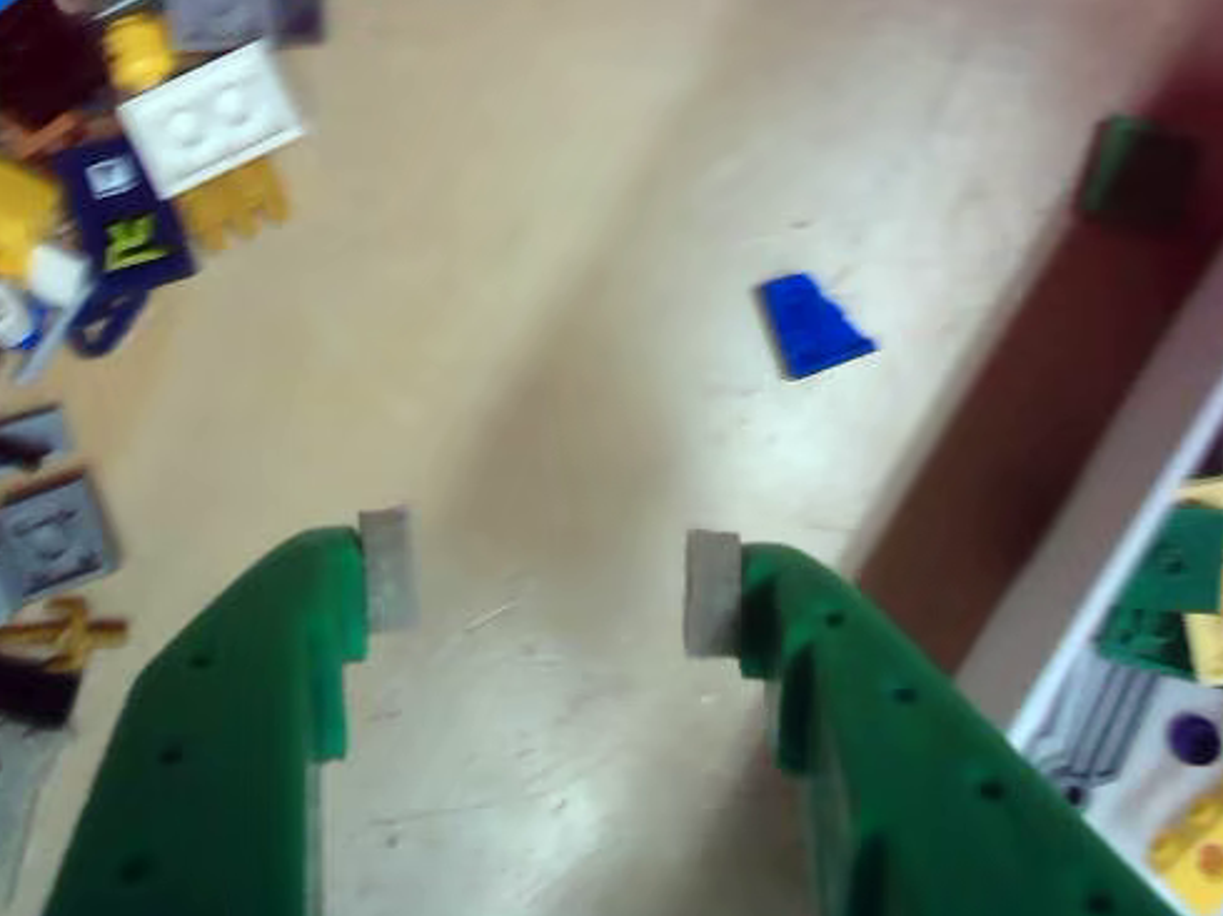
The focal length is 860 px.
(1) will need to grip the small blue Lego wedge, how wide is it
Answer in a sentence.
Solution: The small blue Lego wedge measures 2.0 centimeters across.
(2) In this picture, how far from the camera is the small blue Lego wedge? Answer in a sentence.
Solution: Judging by eye, the small blue Lego wedge is 21.5 centimeters from the camera.
